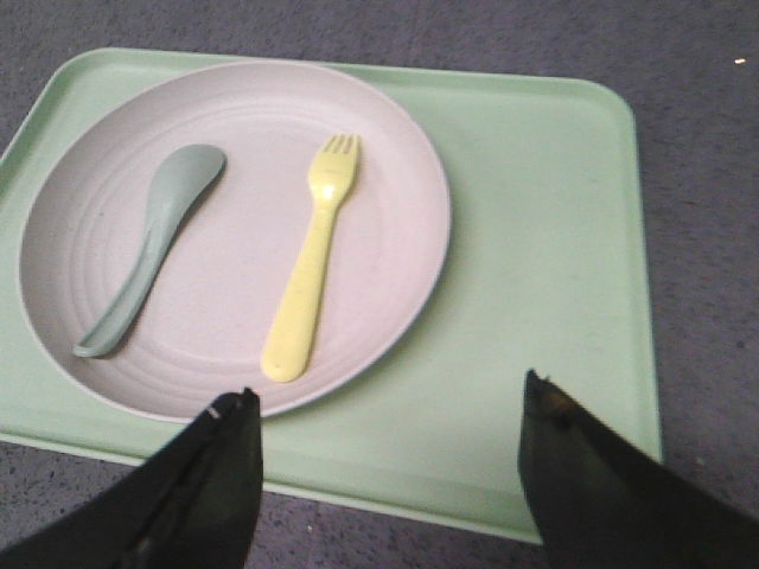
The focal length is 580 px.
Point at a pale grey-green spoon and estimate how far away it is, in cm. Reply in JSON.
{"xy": [191, 171], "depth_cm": 33.6}
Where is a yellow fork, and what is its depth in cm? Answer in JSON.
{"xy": [288, 344], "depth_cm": 29.0}
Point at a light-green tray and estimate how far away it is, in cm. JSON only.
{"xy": [541, 291], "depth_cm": 30.2}
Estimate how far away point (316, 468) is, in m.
0.265
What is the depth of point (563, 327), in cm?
29.2
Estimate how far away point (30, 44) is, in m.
0.428
